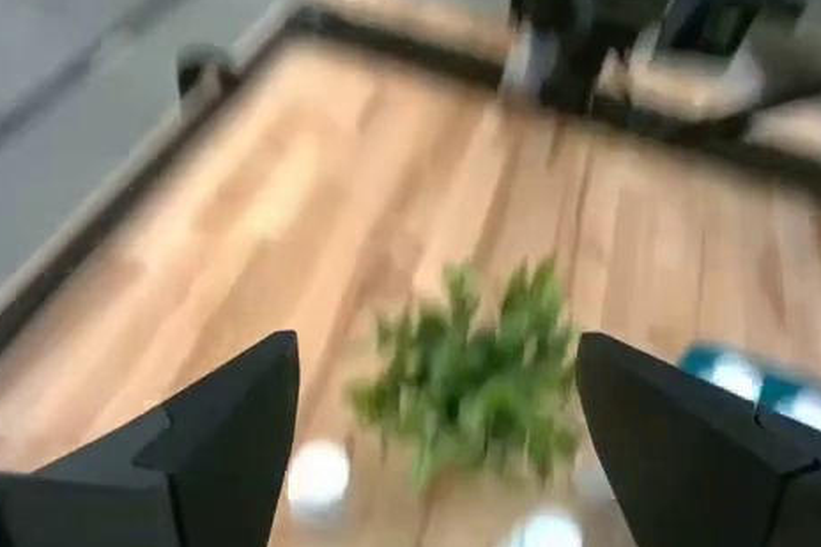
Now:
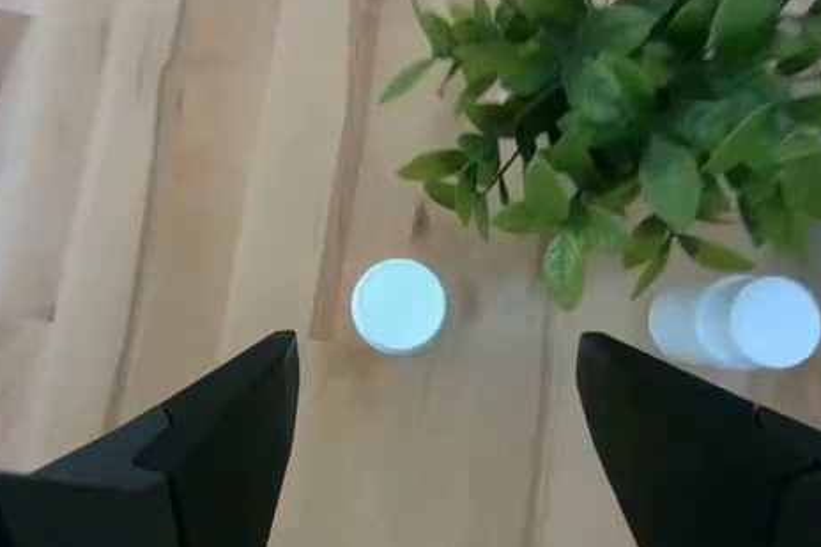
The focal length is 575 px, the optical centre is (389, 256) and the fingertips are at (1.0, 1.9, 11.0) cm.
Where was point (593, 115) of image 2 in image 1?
[443, 373]
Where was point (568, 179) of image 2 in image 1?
[433, 417]
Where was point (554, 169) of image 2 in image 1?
[425, 406]
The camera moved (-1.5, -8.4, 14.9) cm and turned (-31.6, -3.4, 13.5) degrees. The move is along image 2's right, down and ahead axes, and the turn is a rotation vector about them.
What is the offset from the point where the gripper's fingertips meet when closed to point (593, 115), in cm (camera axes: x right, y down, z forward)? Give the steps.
Same point in image 1: (443, 373)
Lens distortion: small
Corrected for the turn = (443, 373) rotated by (31.6, 3.4, -13.5) degrees = (470, 26)
Parallax in x = 470 - 593 = -123 px
Pixels from centre = 470 - 389 = 81 px
Depth = (focal length × move right - pixels from centre × move ahead) / parallax = (575 × (-1.5) - 81 × 14.9) / (-123) = (-862.5 - 1206.9) / (-123) = -2069.4 / (-123) = 16.8 cm
Right of the camera = (x - centre x) × depth / focal length = (593 - 389) × 16.8 / 575 = 6.0 cm
Down from the camera = (y - centre y) × depth / focal length = (115 - 256) × 16.8 / 575 = -4.1 cm
From the fingertips = (right, down, depth) - fingertips = (6.0, -4.1, 16.8) - (1.0, 1.9, 11.0) = (5.0, -6.0, 5.8) cm
Is that point where the fingertips would close? no
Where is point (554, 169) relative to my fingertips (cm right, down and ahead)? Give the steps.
Same point in image 1: (425, 406)
Lens distortion: small
Corrected for the turn = (425, 406) rotated by (31.6, 3.4, -13.5) degrees = (457, 66)
Parallax in y = 66 - 169 = -103 px
Pixels from centre = 66 - 256 = -190 px
Depth = (focal length × move down - pixels from centre × move ahead) / parallax = (575 × (-8.4) - (-190) × 14.9) / (-103) = (-4830 - (-2831)) / (-103) = -1999 / (-103) = 19.4 cm
Right of the camera = (x - centre x) × depth / focal length = (554 - 389) × 19.4 / 575 = 5.6 cm
Down from the camera = (y - centre y) × depth / focal length = (169 - 256) × 19.4 / 575 = -2.9 cm
From the fingertips = (right, down, depth) - fingertips = (5.6, -2.9, 19.4) - (1.0, 1.9, 11.0) = (4.6, -4.8, 8.4) cm
Is that point where the fingertips would close? no
